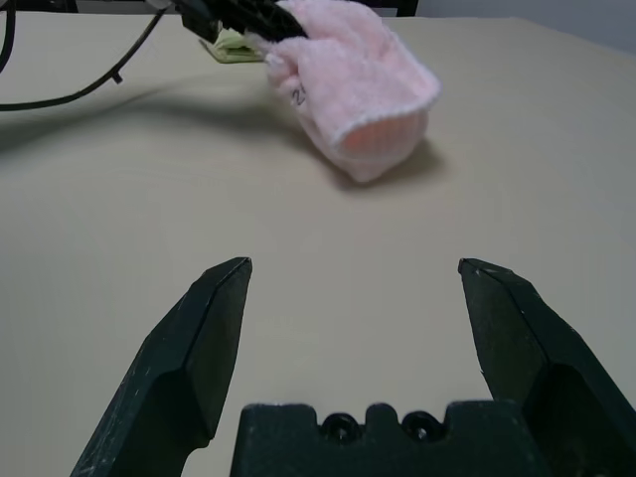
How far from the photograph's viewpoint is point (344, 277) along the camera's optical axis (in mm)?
231

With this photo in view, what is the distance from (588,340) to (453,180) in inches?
6.50

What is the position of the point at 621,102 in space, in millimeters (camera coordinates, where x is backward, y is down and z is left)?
(-581, -210, -465)

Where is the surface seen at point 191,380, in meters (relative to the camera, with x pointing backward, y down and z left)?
(-0.078, 0.028, 0.024)

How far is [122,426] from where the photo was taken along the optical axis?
0.213 ft

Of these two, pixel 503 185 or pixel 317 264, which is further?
pixel 503 185

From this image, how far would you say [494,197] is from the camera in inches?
12.83

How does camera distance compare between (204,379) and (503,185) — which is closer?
(204,379)

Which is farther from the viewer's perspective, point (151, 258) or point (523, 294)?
point (151, 258)

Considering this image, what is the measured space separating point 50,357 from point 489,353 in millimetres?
181

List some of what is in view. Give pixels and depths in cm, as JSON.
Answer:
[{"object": "towel", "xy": [358, 89], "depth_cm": 28.8}]

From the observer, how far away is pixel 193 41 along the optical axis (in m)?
0.564

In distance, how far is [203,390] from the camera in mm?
83

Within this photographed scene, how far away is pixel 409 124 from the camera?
293 millimetres

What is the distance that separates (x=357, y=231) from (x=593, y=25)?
119.8 cm

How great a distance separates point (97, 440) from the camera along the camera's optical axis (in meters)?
0.064

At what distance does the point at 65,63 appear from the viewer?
44.7cm

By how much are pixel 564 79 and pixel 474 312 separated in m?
0.723
